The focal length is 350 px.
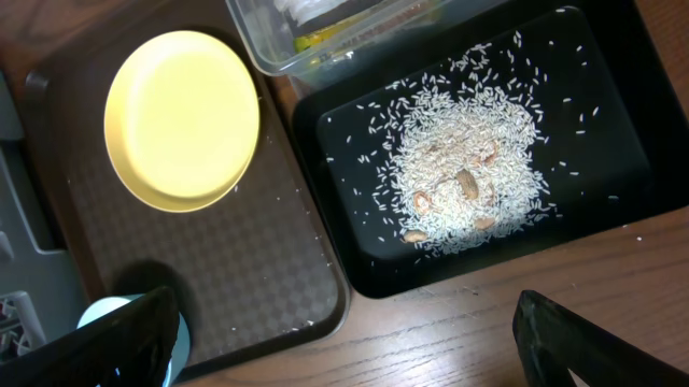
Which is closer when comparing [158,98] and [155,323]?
[155,323]

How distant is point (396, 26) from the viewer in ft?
0.84

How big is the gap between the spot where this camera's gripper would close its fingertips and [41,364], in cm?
6.3

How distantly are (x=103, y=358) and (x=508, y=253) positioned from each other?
0.985ft

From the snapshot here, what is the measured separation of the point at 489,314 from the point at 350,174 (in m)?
0.18

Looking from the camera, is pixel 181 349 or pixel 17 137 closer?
pixel 181 349

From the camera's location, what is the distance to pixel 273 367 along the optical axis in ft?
1.20

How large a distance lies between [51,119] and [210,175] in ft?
0.76

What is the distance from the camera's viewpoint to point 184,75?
37.2cm

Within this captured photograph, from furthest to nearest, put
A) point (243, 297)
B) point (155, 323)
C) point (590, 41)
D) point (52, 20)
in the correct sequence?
1. point (52, 20)
2. point (243, 297)
3. point (590, 41)
4. point (155, 323)

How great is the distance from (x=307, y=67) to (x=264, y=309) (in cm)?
24.3

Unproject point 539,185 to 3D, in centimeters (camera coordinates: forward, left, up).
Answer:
(29.6, -16.9, 0.6)

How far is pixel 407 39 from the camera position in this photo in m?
0.30

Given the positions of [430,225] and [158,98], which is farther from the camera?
[158,98]

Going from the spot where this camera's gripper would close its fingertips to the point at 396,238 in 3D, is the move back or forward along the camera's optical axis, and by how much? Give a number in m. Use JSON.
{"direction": "forward", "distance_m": 0.232}

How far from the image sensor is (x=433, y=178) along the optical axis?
316 millimetres

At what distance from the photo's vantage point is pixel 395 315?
0.33 meters

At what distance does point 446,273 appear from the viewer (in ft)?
1.01

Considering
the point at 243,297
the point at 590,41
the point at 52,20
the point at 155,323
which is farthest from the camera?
the point at 52,20

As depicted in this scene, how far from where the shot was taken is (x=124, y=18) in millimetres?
388

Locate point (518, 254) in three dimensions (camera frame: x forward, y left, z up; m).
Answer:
(0.294, -0.150, -0.053)

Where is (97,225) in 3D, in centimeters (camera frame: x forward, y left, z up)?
(40.8, 28.7, -3.9)

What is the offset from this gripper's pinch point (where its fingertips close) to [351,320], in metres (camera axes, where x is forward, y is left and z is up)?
(0.248, -0.010, -0.092)

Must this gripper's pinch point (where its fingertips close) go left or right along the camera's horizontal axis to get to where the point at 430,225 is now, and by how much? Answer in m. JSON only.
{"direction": "right", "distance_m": 0.081}

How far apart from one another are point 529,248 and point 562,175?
2.66 inches

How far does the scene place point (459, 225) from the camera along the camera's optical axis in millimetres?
311

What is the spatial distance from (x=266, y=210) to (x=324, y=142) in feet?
0.30
